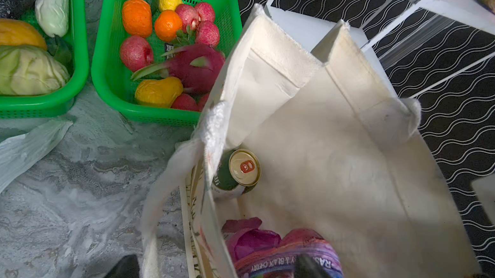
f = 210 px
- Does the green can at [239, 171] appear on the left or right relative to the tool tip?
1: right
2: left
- 1
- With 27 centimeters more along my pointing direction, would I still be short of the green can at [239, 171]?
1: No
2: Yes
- 1
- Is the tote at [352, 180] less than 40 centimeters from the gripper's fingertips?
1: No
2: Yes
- 2
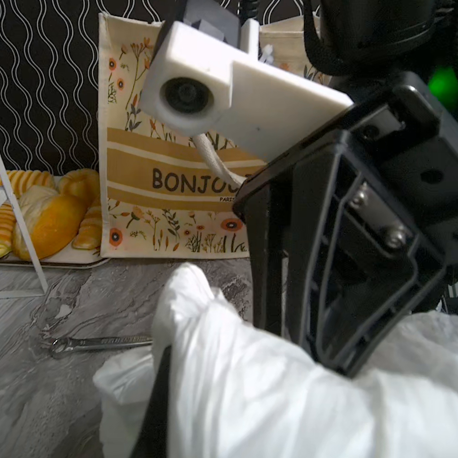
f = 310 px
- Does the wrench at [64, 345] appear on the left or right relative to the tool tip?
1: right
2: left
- 2
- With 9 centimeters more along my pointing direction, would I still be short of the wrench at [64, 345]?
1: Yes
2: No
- 1
